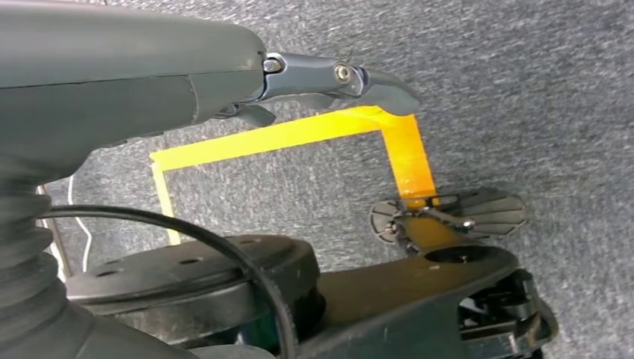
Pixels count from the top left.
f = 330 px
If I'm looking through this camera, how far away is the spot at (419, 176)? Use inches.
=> 16.1 in
